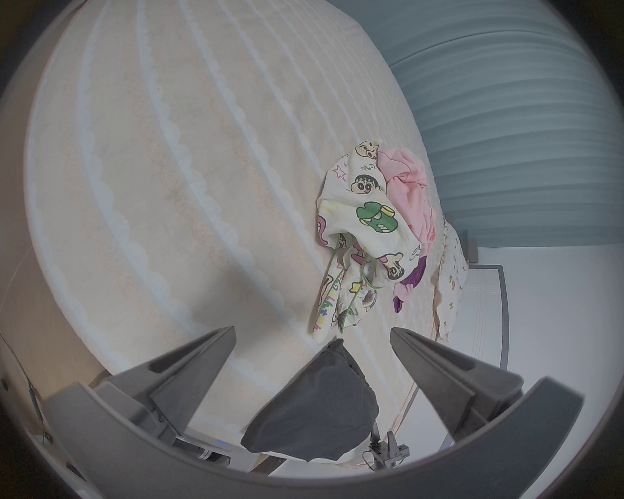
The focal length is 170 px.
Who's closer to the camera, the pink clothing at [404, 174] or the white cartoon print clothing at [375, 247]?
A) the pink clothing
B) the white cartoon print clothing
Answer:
B
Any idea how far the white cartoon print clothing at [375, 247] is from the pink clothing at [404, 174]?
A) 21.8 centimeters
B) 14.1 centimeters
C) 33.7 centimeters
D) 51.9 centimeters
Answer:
B
